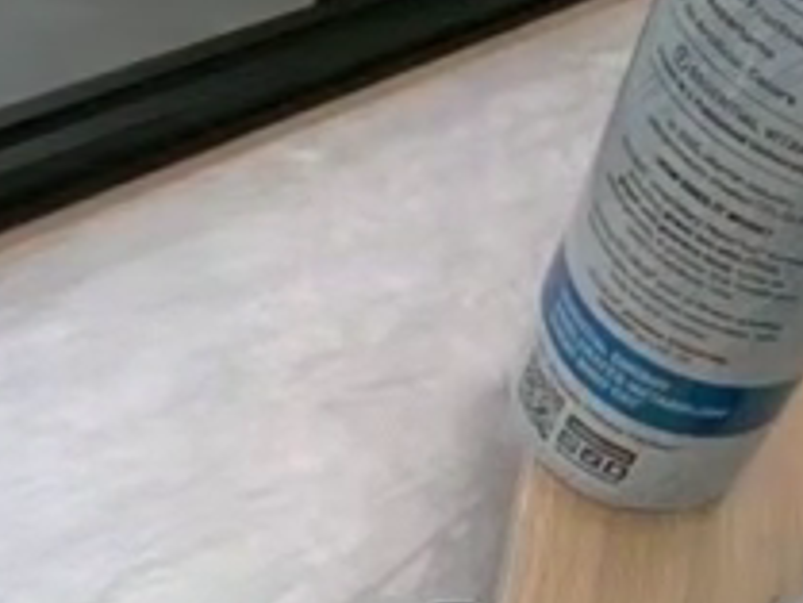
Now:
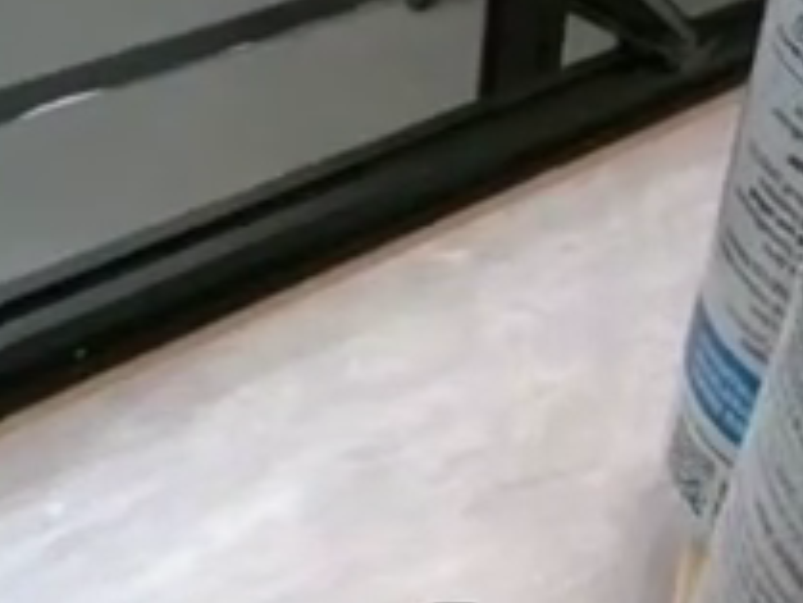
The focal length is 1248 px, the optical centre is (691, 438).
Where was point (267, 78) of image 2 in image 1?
out of view
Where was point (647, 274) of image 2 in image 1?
[489, 189]
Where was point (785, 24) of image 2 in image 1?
[665, 43]
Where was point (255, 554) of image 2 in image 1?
[115, 443]
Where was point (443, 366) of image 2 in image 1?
[294, 268]
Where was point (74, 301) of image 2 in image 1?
out of view
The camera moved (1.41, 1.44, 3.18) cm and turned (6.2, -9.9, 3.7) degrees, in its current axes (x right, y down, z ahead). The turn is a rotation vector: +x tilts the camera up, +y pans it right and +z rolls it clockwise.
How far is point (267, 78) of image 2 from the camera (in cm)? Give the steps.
Same point in image 1: out of view, so can't triangulate
Depth ≈ 178.7 cm
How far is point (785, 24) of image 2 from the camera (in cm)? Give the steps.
Same point in image 1: (665, 43)
Lens distortion: small
Corrected for the turn = (665, 43) rotated by (-6.2, 9.9, -3.7) degrees = (859, 180)
Shift in y = 180 - 24 = 156 px
Pixels from centre = 180 - 438 = -258 px
Depth = (focal length · move down - pixels from centre · move ahead) / shift = (1248 · 1.44 - (-258) · 3.18) / 156 = (1797.12 - (-820.44)) / 156 = 2617.56 / 156 = 16.8 cm
